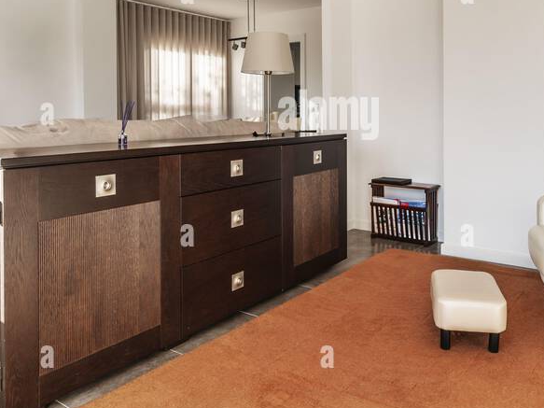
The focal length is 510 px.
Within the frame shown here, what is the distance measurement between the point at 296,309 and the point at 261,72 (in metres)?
1.67

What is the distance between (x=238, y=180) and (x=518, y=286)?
1.79m

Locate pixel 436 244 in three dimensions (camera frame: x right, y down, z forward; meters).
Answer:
(1.38, 0.32, 4.16)

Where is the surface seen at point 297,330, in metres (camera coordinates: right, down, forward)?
(0.14, 0.58, 2.48)

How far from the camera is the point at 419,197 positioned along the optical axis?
14.2ft

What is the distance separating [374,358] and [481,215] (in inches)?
74.9

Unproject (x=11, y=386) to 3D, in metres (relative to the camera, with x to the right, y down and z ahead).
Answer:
(-0.81, 0.57, 1.80)

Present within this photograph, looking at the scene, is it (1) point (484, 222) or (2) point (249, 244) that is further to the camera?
(1) point (484, 222)

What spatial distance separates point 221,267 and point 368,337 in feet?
2.52

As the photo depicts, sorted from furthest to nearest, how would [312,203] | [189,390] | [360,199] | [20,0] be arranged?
[20,0], [360,199], [312,203], [189,390]

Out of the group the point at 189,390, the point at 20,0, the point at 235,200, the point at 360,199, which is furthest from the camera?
the point at 20,0

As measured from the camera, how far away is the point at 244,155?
2.65 m

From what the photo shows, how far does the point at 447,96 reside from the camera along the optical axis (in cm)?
365

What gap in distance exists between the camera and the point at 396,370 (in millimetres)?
2042

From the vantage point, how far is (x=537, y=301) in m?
2.72

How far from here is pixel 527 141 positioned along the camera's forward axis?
330 cm

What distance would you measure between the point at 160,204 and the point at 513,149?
2461 millimetres

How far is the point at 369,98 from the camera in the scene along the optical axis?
4612mm

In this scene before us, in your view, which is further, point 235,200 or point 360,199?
point 360,199

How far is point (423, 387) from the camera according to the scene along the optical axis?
6.24ft

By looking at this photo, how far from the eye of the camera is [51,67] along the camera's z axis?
21.8 feet

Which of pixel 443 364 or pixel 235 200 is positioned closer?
pixel 443 364

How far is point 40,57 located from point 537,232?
6.16m
